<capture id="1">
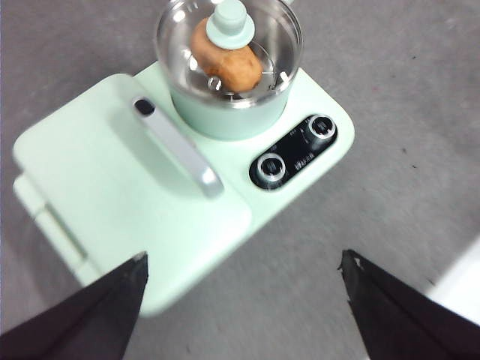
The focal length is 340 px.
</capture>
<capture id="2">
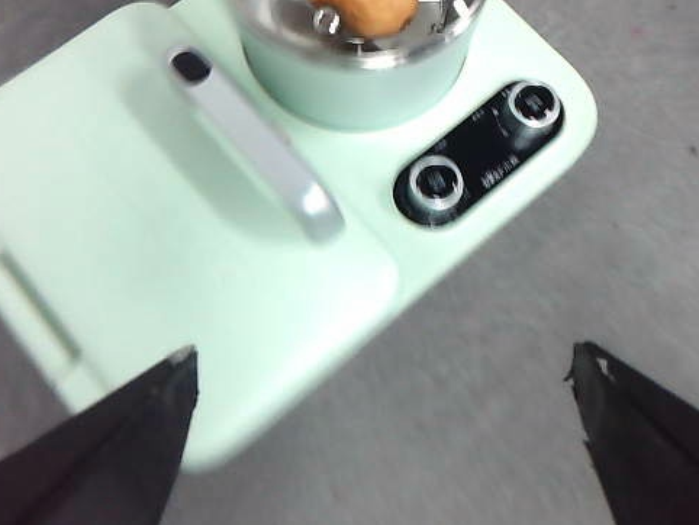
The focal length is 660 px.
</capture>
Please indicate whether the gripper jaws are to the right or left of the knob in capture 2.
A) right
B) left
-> B)
